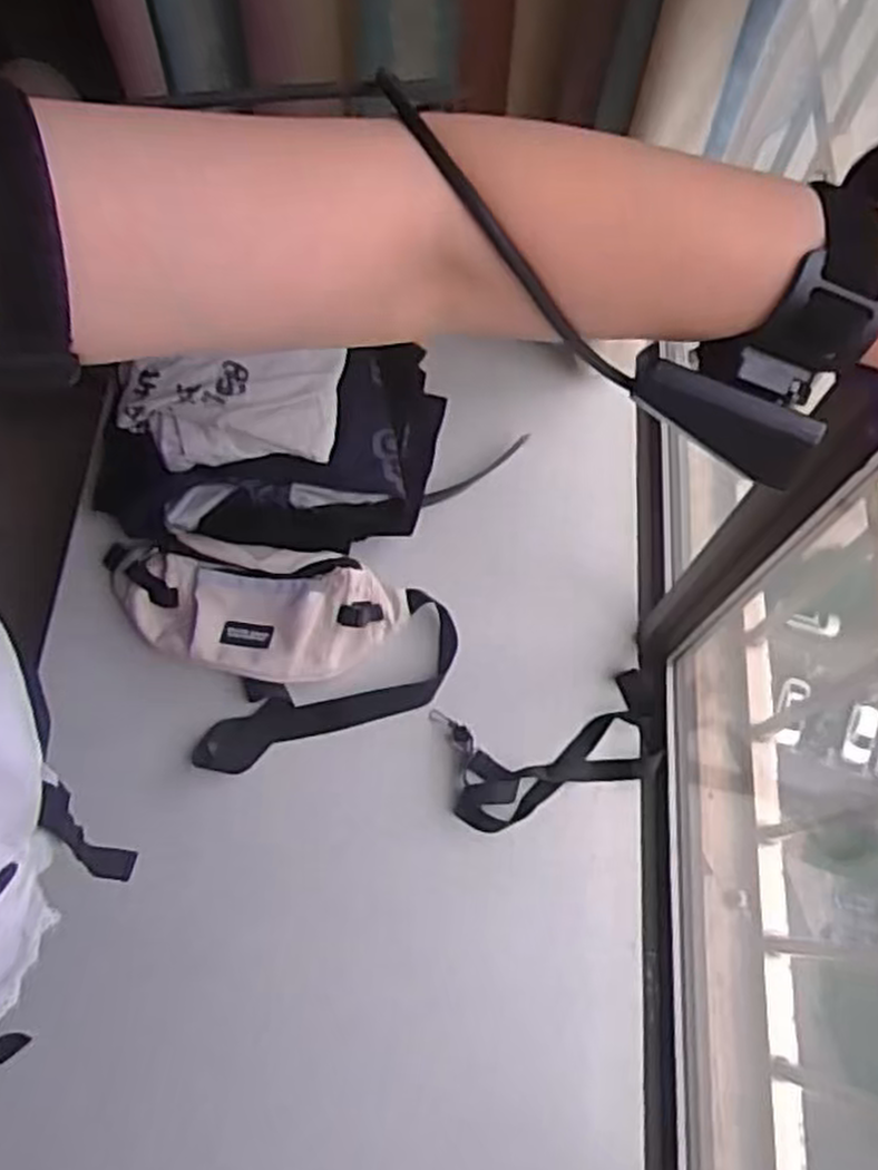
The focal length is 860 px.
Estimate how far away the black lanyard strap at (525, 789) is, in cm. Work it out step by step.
Edges: (453, 798), (660, 750)
Actual span ≈ 24.0 cm
Span in the image = √((660 − 453)² + (798 − 750)²) = 212 px
Distance from the camera = focal length × actual span ÷ span in the image = 860 × 24.0 ÷ 212 = 97.4 cm
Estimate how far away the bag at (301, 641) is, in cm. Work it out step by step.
Edges: (136, 632), (458, 632)
Actual span ≈ 36.9 cm
Span in the image = 458 − 136 = 322 px
Distance from the camera = focal length × actual span ÷ span in the image = 860 × 36.9 ÷ 322 = 98.6 cm
